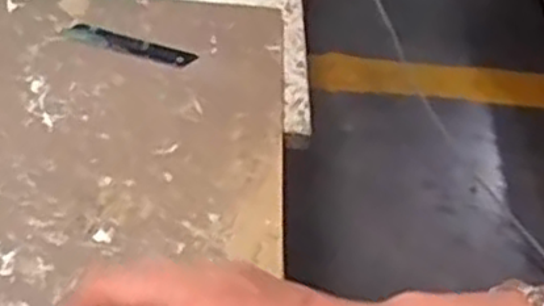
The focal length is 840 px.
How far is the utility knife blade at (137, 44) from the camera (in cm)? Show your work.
Opposite edges: (67, 28), (192, 63)
Physical span ≈ 9.7 cm
Apparent span = sqrt((192 - 67)^2 + (63 - 28)^2) = 130 px
Distance = focal length * physical span / apparent span = 840 * 9.7 / 130 = 62.7 cm
